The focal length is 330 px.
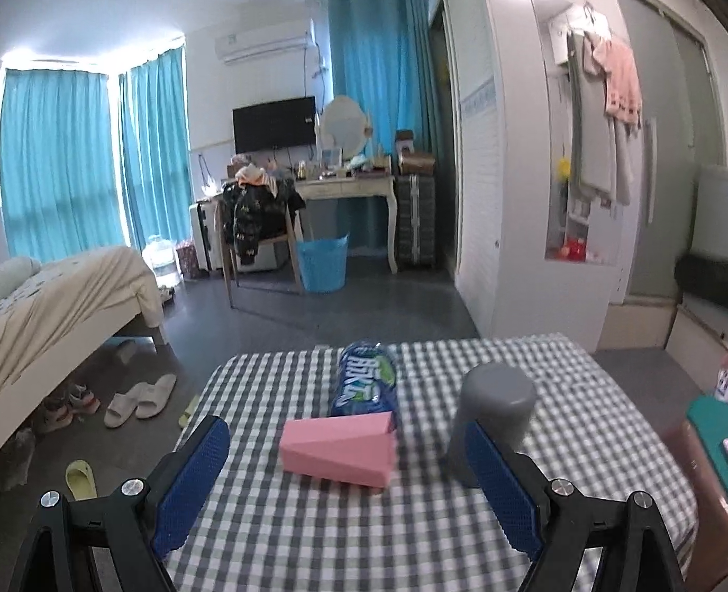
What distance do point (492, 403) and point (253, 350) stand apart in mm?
1406

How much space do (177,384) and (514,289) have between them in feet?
4.82

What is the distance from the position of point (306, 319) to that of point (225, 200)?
80.9 cm

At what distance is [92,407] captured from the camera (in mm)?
963

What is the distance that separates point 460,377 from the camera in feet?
1.32

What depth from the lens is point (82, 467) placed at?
666 mm

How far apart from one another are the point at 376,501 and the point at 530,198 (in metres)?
1.17

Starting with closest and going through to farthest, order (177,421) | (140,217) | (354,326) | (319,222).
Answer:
(177,421) < (354,326) < (319,222) < (140,217)

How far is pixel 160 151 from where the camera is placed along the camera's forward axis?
2.65 metres

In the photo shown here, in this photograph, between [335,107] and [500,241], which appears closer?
[500,241]

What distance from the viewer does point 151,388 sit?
3.639ft

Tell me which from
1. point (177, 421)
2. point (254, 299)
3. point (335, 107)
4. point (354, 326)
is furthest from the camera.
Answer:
point (335, 107)

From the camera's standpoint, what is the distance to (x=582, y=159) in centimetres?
95.9

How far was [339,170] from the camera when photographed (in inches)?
89.19

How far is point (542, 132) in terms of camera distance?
97.3 centimetres

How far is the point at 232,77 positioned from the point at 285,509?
10.466 feet

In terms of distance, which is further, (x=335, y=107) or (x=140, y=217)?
(x=140, y=217)

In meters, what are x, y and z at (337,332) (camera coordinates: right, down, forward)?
(-0.133, 0.180, 1.613)

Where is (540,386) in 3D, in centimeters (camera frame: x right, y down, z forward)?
(23.6, 11.4, 37.5)

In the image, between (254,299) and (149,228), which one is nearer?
(254,299)

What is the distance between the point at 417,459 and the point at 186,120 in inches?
133.28

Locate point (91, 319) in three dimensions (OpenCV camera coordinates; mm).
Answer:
(-1128, 59, 1005)

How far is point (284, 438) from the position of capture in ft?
0.85
